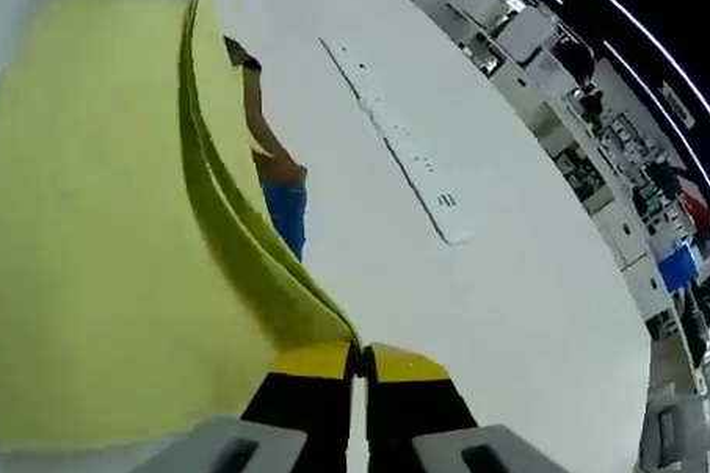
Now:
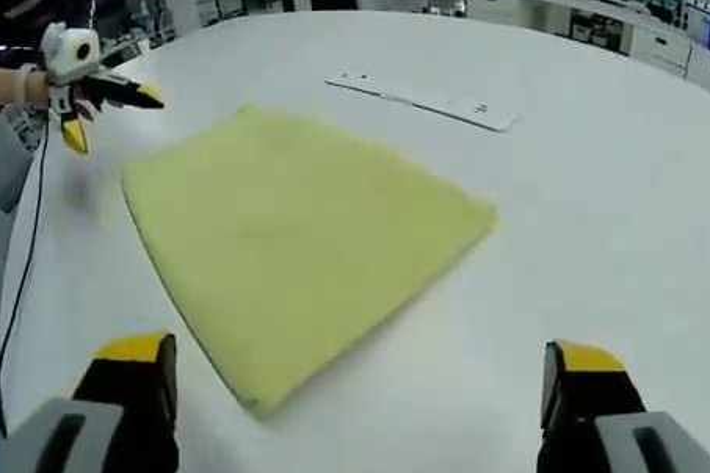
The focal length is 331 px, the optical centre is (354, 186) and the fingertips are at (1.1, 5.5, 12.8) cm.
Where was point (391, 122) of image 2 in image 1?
[344, 144]
